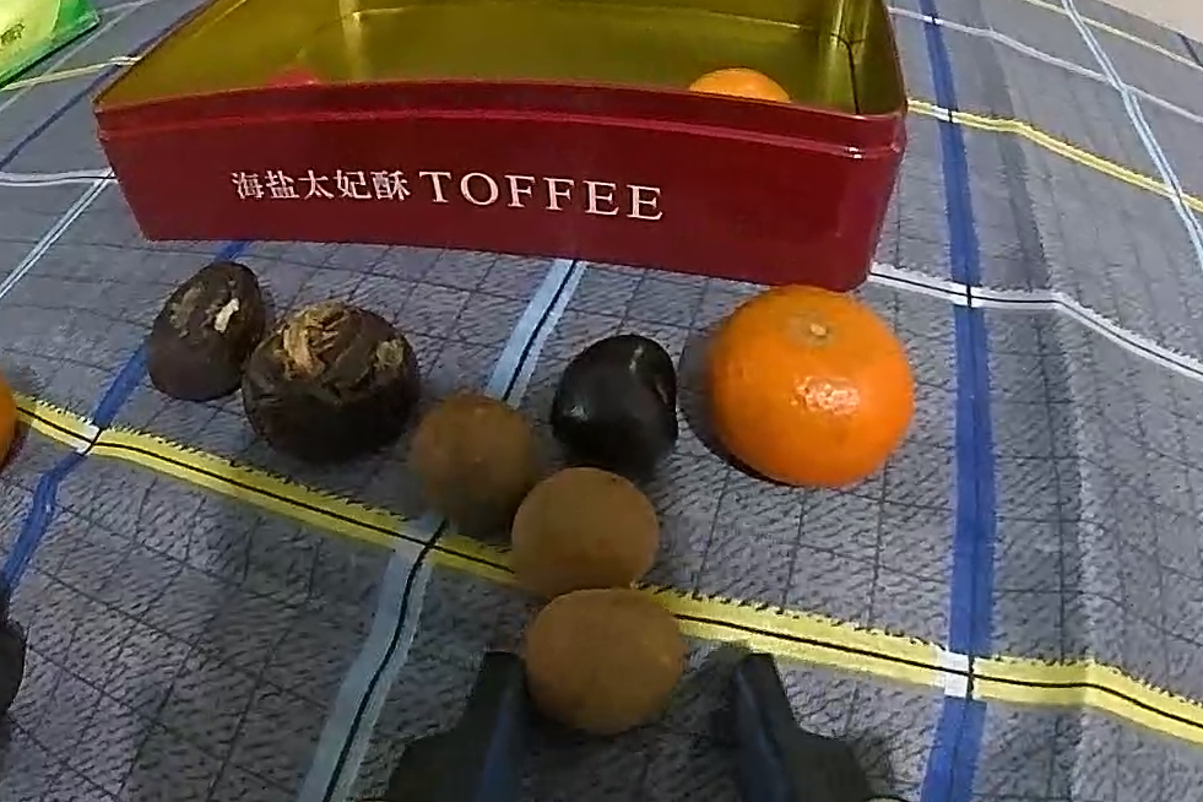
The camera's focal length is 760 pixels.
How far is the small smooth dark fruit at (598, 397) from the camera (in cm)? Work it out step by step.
True size ≈ 2.4 cm
Endpoints: (555, 385), (678, 420)
Size in the image = √((678 − 555)² + (420 − 385)²) = 128 px
Distance = focal length × true size / size in the image = 760 × 2.4 / 128 = 14.2 cm
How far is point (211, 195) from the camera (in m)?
0.18
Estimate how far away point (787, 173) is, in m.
0.16
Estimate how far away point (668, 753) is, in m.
0.12
